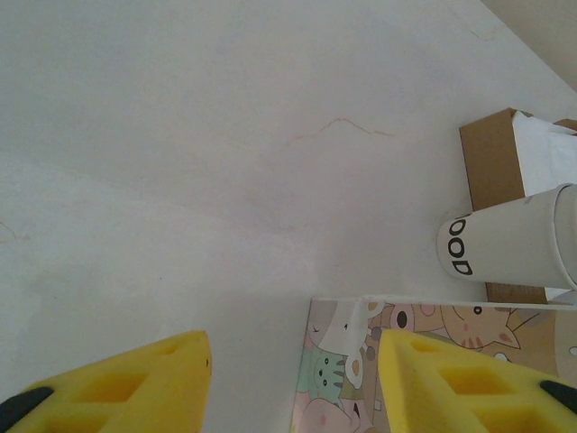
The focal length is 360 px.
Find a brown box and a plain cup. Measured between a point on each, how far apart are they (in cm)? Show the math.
Brown box: pixel (488, 139), depth ≈ 38.2 cm
Plain cup: pixel (503, 244), depth ≈ 29.4 cm
Difference across the image ≈ 11.3 cm
Depth difference = 38.2 − 29.4 = 8.8 cm
Distance = √(difference across the image² + depth difference²) = √(11.3² + 8.8²) = 14.3 cm
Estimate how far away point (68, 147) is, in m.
0.201
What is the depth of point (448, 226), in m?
0.350
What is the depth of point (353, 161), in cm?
31.5
